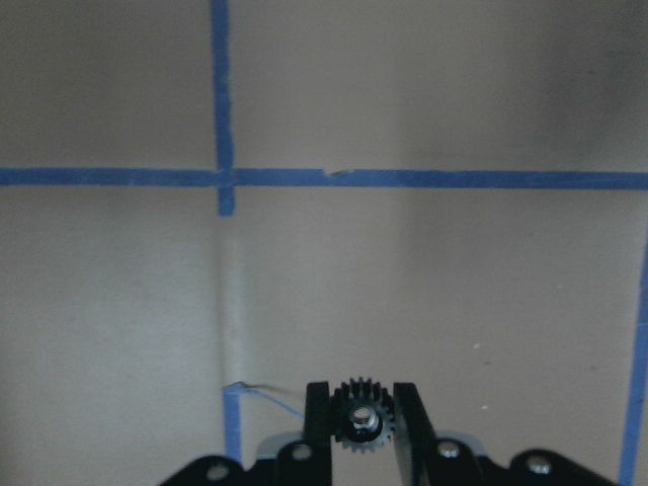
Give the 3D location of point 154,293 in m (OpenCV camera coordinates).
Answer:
(-0.098, 0.029, 0.269)

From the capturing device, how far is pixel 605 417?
284 mm

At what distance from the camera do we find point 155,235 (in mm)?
264

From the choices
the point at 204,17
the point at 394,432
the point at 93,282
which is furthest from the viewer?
the point at 93,282

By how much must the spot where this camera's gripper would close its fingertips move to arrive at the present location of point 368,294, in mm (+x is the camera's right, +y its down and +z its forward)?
(12, -28, 110)

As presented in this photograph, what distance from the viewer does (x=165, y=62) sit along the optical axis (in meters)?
0.249

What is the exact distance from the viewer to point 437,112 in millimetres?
254

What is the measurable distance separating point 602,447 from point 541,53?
0.774 feet

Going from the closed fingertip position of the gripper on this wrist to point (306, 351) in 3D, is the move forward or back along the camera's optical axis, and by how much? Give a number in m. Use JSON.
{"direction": "forward", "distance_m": 0.115}

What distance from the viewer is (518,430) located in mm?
285

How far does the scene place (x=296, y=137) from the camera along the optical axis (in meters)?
0.256

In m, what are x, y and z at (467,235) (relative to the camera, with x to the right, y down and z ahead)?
(0.079, -0.004, 0.265)

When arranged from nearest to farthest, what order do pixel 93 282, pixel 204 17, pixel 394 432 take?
pixel 394 432 < pixel 204 17 < pixel 93 282

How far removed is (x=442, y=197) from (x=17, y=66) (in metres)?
0.240

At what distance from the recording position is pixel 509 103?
0.834 feet

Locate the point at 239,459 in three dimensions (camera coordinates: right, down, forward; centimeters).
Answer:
(-5.3, 13.1, 28.5)

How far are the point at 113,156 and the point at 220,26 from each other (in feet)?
0.295

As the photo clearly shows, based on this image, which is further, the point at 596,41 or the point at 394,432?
the point at 596,41

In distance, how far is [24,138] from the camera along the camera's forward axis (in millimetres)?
255

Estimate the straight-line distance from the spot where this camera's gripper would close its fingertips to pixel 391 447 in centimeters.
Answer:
14.5

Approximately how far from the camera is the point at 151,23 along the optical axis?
24.6 centimetres

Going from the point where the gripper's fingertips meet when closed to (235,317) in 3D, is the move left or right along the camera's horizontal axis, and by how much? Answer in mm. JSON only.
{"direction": "left", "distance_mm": 64}

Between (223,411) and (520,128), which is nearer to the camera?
(520,128)

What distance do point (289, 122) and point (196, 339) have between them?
5.30 inches

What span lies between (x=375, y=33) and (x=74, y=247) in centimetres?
20.2

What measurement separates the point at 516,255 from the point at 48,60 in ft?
0.908

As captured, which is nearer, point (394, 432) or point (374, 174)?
point (394, 432)
